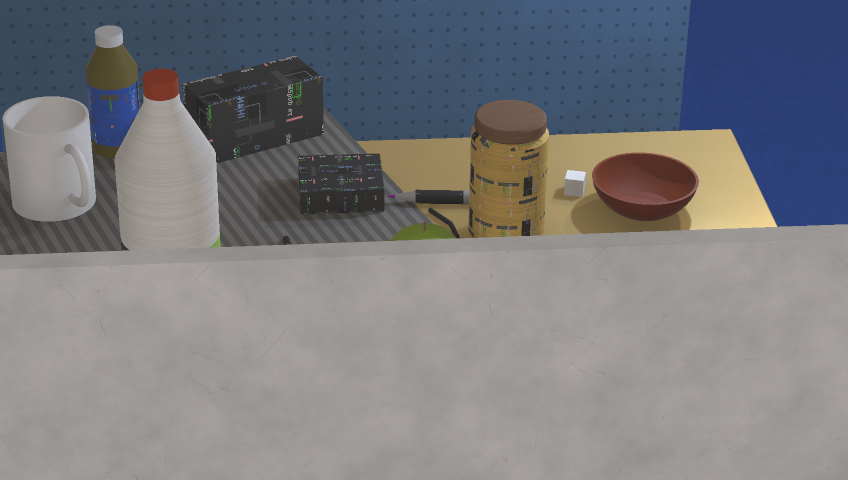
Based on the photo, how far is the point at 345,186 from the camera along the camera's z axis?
6.804ft

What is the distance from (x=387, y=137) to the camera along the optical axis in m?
2.552

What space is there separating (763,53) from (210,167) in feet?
9.424

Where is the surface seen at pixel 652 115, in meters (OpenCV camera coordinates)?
(0.301, -0.164, 2.571)

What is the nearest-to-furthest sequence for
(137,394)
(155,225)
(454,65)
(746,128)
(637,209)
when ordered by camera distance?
(137,394) < (155,225) < (637,209) < (454,65) < (746,128)

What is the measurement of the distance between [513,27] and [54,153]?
706 millimetres

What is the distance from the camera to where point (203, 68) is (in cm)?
247.6

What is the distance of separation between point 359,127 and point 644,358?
1.106 meters

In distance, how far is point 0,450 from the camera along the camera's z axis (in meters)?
1.480

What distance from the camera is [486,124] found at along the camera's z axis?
6.406 feet

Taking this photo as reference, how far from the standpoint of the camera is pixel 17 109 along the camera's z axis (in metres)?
2.067

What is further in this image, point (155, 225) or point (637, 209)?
point (637, 209)

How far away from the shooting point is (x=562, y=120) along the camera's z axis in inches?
100.90

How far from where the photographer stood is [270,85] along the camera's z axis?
217.5cm

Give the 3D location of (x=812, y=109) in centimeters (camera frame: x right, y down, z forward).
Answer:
(82.6, -27.8, 414.6)

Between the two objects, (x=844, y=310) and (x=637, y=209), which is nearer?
(x=844, y=310)

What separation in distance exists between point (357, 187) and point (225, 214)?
0.472ft
